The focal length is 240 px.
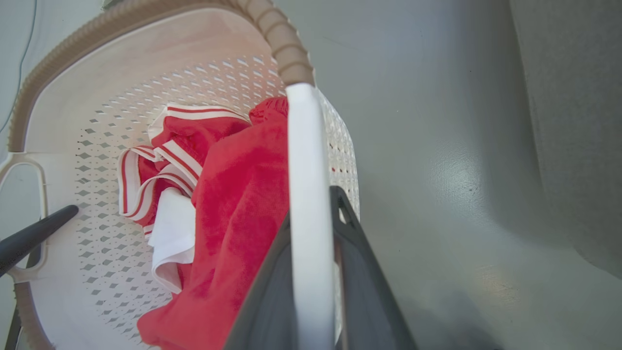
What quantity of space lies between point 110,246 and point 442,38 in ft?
1.250

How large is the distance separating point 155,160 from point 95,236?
106 mm

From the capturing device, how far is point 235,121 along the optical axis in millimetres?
207

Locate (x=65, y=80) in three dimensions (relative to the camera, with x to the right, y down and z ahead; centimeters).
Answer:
(-17.0, -6.5, 15.5)

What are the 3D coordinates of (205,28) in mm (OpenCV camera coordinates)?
(-56, -78, 124)

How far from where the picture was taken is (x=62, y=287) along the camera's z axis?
202 mm

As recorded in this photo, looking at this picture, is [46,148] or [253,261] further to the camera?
[46,148]

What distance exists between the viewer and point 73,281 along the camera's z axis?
8.26 inches

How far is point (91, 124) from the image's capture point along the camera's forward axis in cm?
20.9

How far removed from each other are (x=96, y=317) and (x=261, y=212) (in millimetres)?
205

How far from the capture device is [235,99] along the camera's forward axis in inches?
7.93

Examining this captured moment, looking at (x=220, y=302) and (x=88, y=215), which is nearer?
(x=220, y=302)

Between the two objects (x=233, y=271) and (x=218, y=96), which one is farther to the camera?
(x=218, y=96)

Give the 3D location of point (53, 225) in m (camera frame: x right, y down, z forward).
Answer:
(-0.236, 0.047, 0.205)

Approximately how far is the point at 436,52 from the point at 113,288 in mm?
381

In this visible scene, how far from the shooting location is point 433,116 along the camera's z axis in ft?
0.680

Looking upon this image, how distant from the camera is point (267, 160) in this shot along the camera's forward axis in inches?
6.24

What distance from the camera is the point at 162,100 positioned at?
0.680 feet

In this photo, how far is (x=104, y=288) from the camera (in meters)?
0.224

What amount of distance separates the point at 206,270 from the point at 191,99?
0.466ft

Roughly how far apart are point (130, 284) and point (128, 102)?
183 mm
